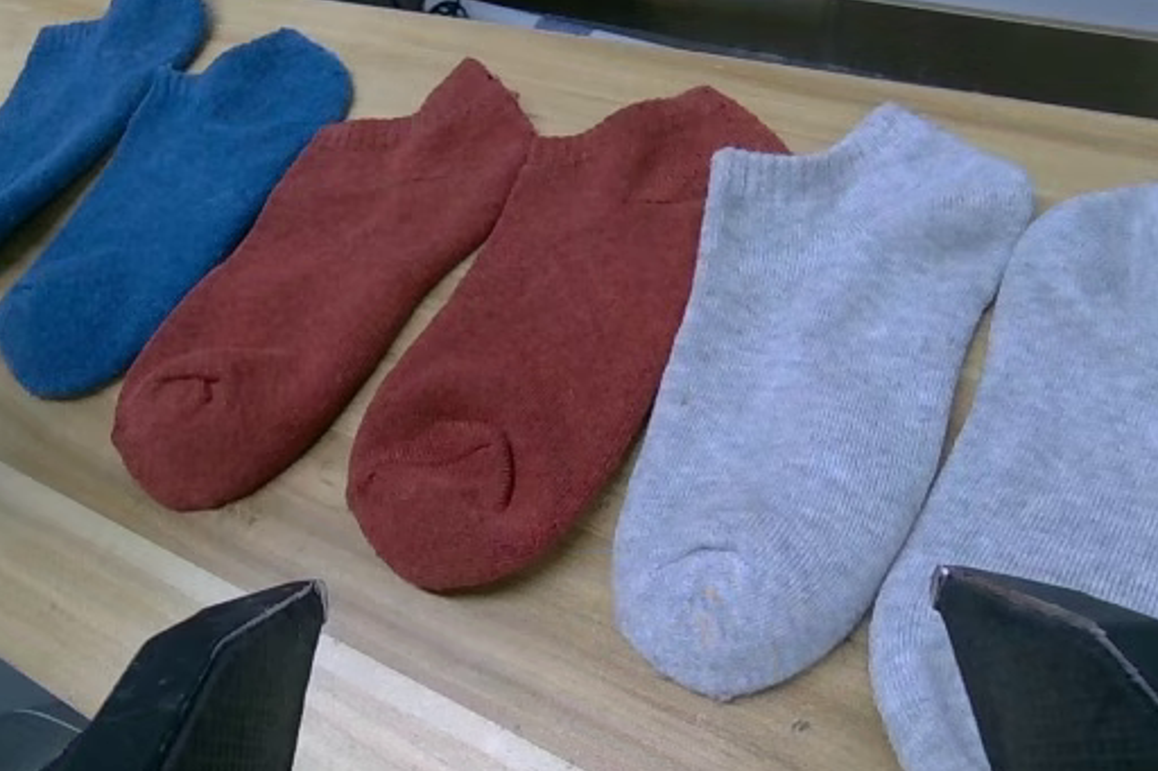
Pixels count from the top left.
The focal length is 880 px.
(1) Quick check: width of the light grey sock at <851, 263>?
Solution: 7.4 cm
